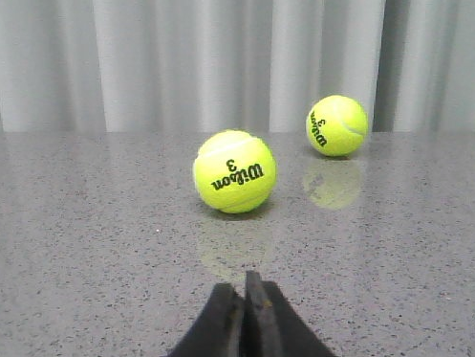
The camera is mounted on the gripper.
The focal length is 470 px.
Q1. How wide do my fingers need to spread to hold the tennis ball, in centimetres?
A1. approximately 6.4 cm

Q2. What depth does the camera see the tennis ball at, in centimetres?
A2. approximately 34.8 cm

